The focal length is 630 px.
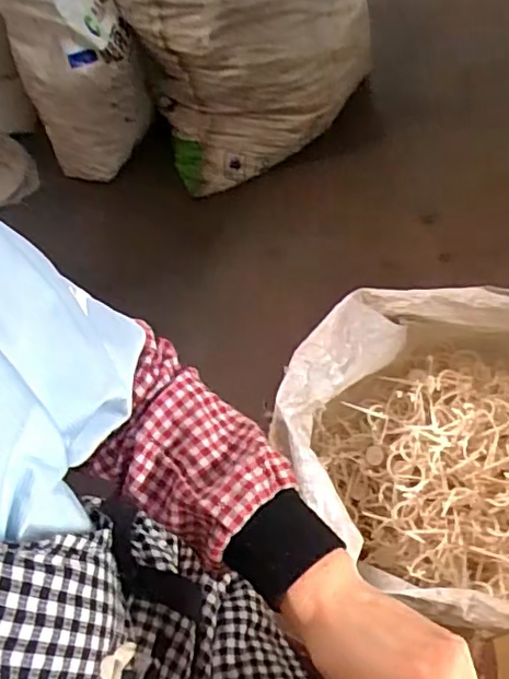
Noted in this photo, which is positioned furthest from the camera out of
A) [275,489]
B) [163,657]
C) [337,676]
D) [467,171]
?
[467,171]

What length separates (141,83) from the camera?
50.90 inches

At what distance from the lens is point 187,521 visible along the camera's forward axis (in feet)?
1.244

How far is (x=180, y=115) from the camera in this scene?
4.602 feet

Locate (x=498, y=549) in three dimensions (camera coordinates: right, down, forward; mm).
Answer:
(411, 354, 1022)

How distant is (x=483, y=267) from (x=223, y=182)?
2.173 ft

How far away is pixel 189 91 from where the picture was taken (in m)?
1.324

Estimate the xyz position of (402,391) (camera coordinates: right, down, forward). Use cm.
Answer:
(26.3, 9.5, 111.3)

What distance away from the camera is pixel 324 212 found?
1.508 metres

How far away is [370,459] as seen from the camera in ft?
3.717

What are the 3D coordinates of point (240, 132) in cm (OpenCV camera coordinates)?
(-2.9, -43.9, 141.6)

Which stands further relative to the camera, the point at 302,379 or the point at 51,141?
the point at 51,141

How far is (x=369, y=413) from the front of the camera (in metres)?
1.127

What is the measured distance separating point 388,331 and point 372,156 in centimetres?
58.5

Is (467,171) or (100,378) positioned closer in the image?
(100,378)

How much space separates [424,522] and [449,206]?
2.628 feet

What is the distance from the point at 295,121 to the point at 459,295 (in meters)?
0.604

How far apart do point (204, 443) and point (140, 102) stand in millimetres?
1081

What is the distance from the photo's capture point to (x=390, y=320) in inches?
42.40

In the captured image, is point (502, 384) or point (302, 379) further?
point (502, 384)

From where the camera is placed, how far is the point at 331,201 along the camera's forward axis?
4.928 ft

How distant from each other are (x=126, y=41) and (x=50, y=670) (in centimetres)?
121.7

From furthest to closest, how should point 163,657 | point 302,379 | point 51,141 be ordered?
1. point 51,141
2. point 302,379
3. point 163,657
